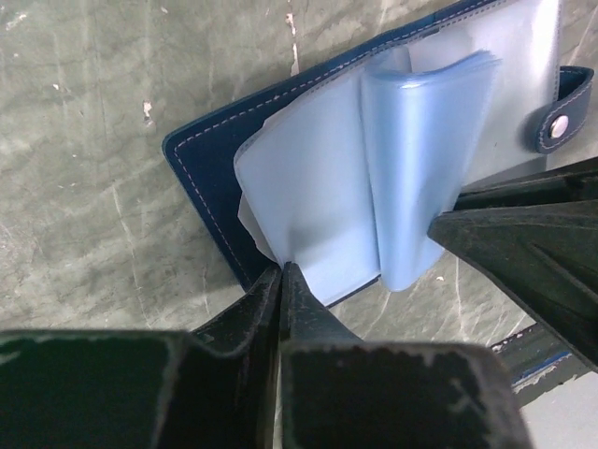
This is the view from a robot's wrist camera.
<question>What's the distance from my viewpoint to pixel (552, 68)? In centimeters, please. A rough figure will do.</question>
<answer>14 centimeters or so.</answer>
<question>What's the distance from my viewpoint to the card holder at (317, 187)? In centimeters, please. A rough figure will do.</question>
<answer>13 centimeters or so.</answer>
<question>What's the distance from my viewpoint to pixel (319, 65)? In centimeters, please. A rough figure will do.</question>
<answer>12 centimeters or so.</answer>
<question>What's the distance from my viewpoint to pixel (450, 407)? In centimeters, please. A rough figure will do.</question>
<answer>3 centimeters or so.</answer>
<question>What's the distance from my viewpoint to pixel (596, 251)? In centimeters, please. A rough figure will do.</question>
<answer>11 centimeters or so.</answer>
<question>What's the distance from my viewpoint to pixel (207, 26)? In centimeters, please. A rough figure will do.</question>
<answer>10 centimeters or so.</answer>
